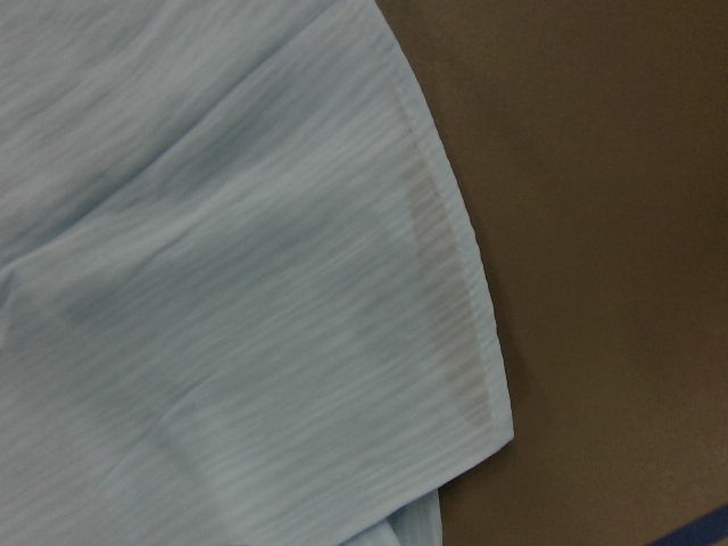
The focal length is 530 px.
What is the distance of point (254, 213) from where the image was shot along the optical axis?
0.18m

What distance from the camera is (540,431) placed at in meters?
0.17

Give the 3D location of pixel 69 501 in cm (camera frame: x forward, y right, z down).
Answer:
(18.9, -10.7, 8.3)

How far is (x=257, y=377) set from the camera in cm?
18.1

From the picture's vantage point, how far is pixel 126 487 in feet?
0.61

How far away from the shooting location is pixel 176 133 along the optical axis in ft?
0.59

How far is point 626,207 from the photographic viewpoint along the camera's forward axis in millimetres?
170

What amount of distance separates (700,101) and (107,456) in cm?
23.3

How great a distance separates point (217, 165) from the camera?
0.588 ft

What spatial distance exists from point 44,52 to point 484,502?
0.712 feet

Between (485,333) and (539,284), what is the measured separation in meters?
0.02

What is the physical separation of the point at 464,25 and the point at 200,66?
90 millimetres

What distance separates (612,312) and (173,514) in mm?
165

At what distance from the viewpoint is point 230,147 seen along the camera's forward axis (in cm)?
17.9

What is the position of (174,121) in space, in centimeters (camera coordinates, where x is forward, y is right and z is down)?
(18.0, -6.5, -5.1)

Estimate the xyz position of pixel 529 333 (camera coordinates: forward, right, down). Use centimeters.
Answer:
(17.4, 5.4, 2.1)

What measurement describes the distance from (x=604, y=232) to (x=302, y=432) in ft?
0.40

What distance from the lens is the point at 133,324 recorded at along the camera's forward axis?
184 millimetres
